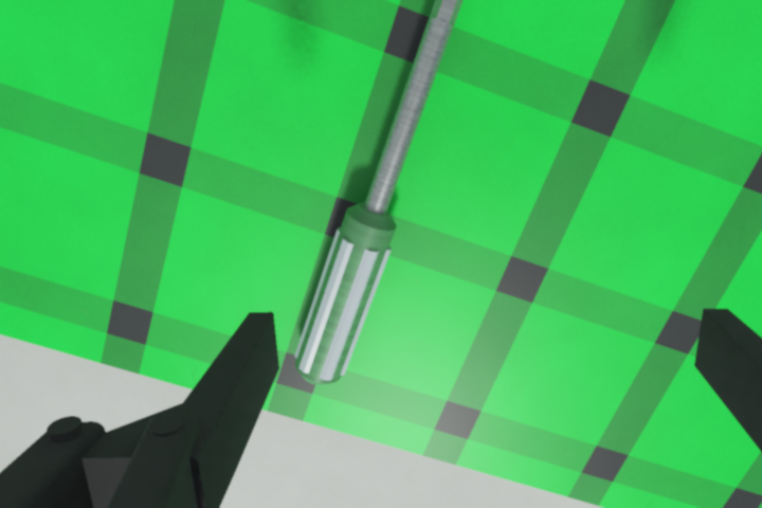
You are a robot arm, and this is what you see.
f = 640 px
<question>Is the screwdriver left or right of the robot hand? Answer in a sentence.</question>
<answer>I'm going with left.</answer>
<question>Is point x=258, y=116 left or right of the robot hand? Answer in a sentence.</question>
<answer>I'm going with left.</answer>
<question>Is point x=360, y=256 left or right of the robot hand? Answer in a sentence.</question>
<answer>I'm going with left.</answer>
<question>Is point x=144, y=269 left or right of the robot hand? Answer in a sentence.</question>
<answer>I'm going with left.</answer>
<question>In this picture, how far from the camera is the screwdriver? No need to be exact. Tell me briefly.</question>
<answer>Around 18 centimeters.</answer>
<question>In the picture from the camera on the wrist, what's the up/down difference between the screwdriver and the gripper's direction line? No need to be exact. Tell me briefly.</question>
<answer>Just 1 centimeter up.</answer>
